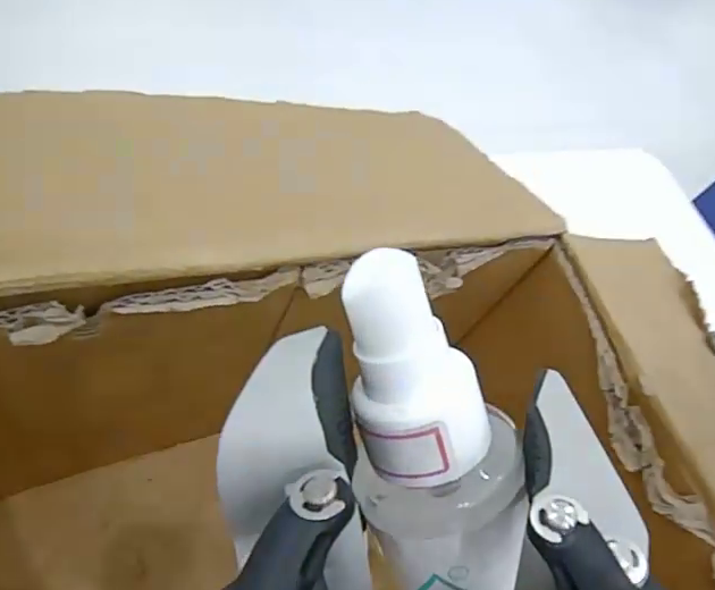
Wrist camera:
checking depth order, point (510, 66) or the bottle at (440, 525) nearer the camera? That's the bottle at (440, 525).
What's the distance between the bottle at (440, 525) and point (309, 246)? ~133 millimetres
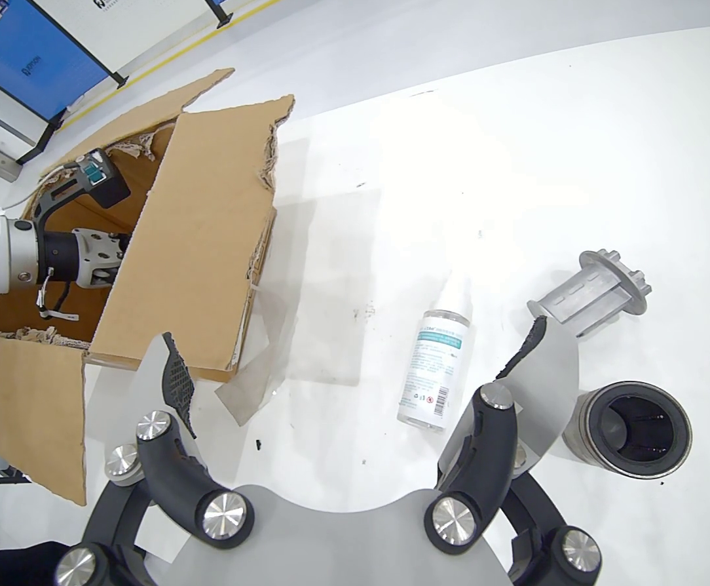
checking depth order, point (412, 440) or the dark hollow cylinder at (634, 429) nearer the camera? That's the dark hollow cylinder at (634, 429).
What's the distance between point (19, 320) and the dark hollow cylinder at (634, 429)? ~652 millimetres
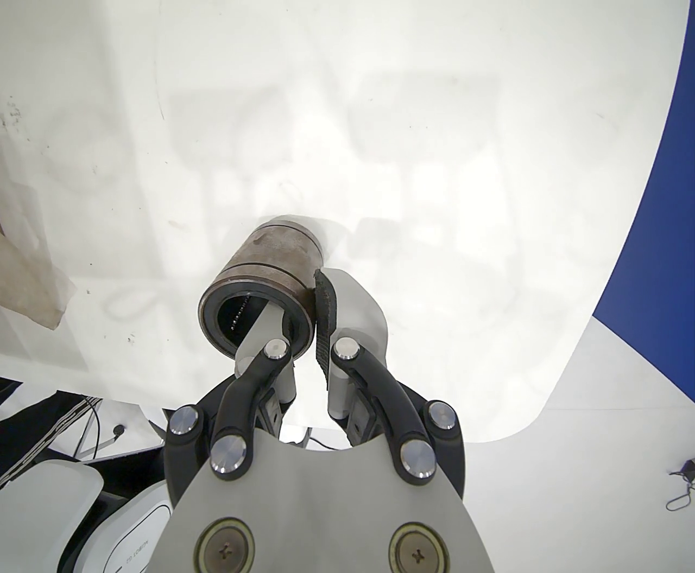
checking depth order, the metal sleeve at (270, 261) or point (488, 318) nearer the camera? That's the metal sleeve at (270, 261).
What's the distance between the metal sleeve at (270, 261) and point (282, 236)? ~27 millimetres
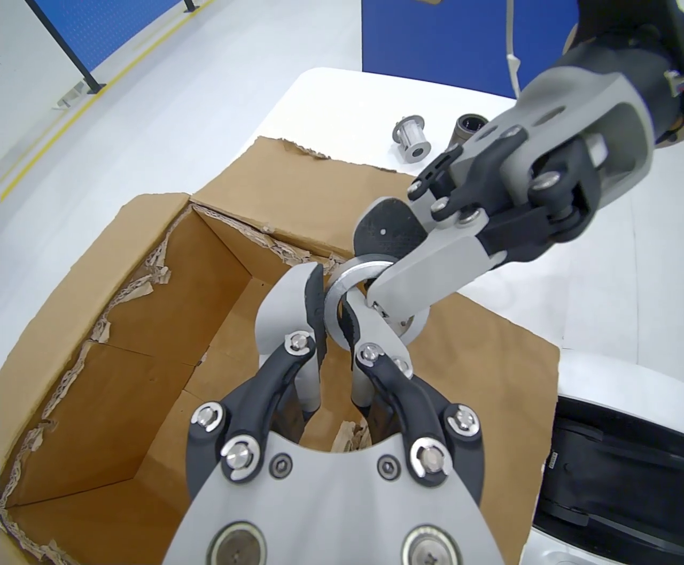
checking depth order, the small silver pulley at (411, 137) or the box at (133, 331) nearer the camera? That's the box.
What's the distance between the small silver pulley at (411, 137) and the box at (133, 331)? ~470 millimetres
